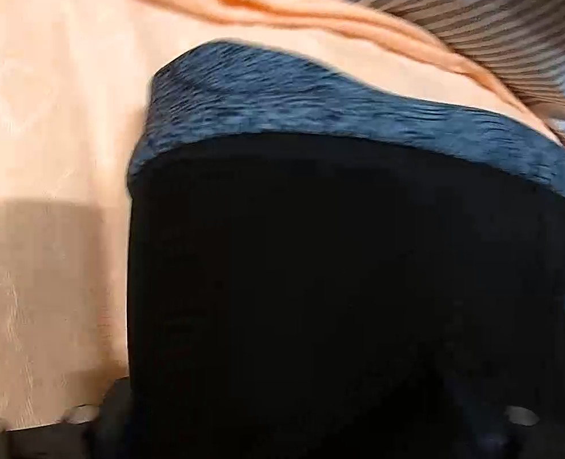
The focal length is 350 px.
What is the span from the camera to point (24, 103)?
0.107 m

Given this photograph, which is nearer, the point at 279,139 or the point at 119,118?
the point at 279,139

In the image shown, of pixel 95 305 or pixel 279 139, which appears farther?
pixel 95 305

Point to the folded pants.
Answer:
(356, 286)

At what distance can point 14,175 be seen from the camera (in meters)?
0.103

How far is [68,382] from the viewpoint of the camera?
0.107 m

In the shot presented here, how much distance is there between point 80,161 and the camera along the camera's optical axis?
0.395 ft

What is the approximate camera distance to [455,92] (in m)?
0.239

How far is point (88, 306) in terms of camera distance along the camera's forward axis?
0.116 meters

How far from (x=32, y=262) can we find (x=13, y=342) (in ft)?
0.101

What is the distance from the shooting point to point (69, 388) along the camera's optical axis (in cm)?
10.7

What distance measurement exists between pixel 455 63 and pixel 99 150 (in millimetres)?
255

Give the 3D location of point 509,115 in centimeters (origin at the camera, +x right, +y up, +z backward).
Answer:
(21.3, 11.2, -27.4)

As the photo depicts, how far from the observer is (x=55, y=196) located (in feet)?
0.372

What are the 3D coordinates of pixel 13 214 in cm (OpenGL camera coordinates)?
(-9.9, 0.7, -10.3)

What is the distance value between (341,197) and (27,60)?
0.139 metres

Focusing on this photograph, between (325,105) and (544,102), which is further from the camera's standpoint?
(544,102)
